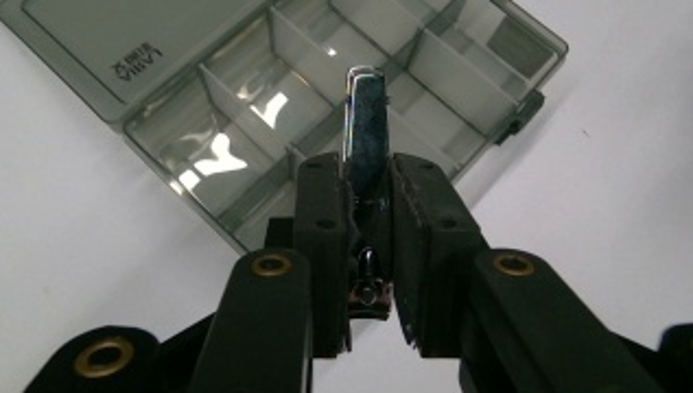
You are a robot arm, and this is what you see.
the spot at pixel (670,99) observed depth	0.301 m.
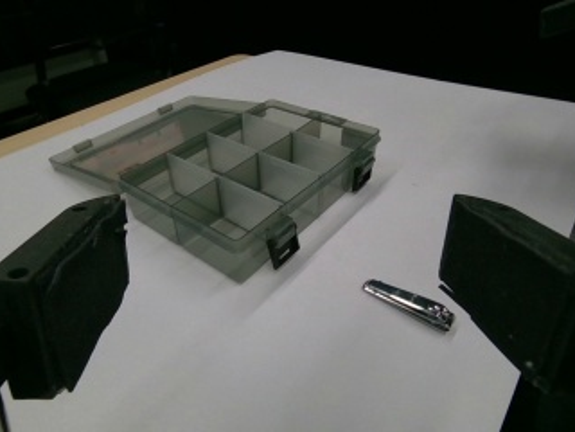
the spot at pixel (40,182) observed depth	0.363 m.
